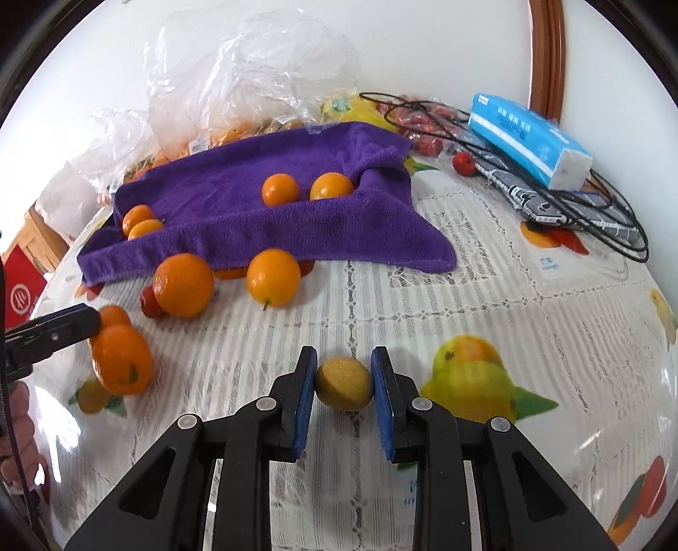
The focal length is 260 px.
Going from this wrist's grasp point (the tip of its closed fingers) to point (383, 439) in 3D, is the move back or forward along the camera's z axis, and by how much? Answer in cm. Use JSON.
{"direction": "back", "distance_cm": 5.7}

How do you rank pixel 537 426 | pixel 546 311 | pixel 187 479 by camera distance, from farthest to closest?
pixel 546 311 > pixel 537 426 > pixel 187 479

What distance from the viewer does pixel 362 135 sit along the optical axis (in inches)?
9.35

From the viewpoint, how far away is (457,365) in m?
0.118

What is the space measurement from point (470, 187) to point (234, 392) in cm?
25.8

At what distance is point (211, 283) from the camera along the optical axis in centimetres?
15.3

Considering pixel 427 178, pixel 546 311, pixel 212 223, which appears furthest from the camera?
pixel 427 178

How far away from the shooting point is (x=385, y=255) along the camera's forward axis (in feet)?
0.536

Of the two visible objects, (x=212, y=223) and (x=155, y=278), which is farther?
(x=212, y=223)

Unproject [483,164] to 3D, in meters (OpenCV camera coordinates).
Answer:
(0.149, -0.132, 0.228)

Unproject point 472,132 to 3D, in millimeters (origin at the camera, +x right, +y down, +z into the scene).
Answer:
(167, -203, 265)

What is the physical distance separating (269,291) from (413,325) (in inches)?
3.21

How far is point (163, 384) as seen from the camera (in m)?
0.123

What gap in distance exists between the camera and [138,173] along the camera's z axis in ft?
1.089

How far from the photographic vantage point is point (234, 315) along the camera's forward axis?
0.153 meters

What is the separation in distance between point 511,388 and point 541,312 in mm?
57

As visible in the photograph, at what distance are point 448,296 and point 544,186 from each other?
18.6 centimetres

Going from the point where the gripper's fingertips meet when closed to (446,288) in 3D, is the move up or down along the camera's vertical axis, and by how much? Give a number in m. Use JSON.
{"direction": "up", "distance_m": 0.036}

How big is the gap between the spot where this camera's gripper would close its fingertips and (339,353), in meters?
0.005

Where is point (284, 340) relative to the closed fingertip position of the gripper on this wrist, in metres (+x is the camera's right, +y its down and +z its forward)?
(-0.034, -0.007, 0.009)

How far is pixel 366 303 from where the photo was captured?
0.150 meters

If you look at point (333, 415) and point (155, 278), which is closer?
point (333, 415)

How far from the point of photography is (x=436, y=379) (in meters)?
0.115

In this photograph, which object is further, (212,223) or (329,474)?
(212,223)

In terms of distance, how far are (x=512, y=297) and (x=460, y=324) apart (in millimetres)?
43

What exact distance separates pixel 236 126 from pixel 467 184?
0.351 meters

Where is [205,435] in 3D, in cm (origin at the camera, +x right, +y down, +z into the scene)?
(-4.3, 4.6, 6.3)
